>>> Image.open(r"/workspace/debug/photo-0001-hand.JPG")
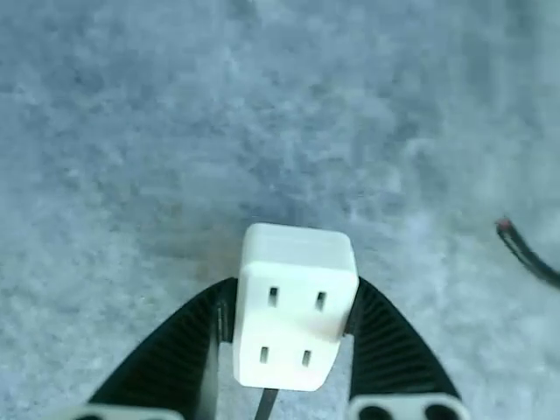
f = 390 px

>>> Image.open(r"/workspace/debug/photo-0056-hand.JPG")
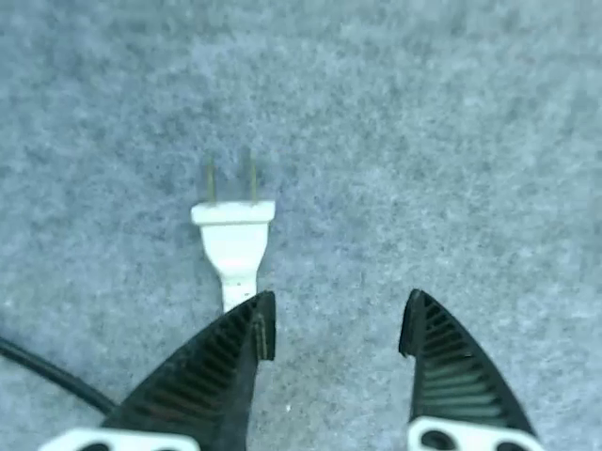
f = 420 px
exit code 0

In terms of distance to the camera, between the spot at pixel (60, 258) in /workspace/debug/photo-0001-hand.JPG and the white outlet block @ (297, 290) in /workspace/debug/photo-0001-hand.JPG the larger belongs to the spot at pixel (60, 258) in /workspace/debug/photo-0001-hand.JPG.
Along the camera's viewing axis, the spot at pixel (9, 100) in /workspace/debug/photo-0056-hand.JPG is 0.119 m out.
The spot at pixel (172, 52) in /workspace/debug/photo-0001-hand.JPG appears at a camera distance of 0.107 m.
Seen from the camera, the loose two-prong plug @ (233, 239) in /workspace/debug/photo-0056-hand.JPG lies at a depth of 0.136 m.
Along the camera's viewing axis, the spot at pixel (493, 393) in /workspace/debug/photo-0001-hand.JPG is 0.169 m out.
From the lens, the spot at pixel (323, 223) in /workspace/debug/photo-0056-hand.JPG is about 0.137 m away.
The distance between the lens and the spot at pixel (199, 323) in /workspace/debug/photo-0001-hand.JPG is 0.100 m.
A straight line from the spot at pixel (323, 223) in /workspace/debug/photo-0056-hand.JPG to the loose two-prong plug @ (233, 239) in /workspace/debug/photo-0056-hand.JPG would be 0.029 m long.
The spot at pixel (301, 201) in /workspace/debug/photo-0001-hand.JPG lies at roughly 0.127 m from the camera.
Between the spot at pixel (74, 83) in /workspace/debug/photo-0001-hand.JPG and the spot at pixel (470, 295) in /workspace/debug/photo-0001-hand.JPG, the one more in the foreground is the spot at pixel (74, 83) in /workspace/debug/photo-0001-hand.JPG.
